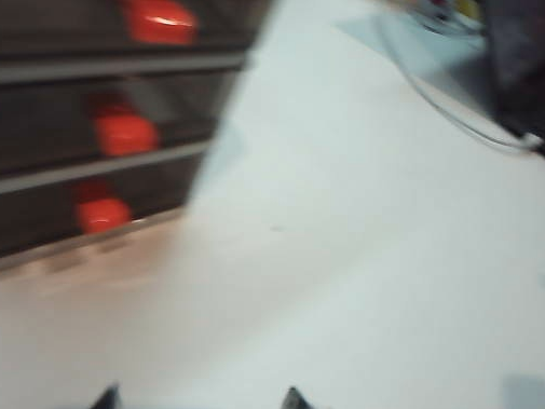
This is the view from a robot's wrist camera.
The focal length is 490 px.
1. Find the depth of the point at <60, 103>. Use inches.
6.9 in.
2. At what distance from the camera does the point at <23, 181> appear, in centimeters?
It's about 18.9 cm away.
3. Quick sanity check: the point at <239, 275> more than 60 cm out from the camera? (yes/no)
no
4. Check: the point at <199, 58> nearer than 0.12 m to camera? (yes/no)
no
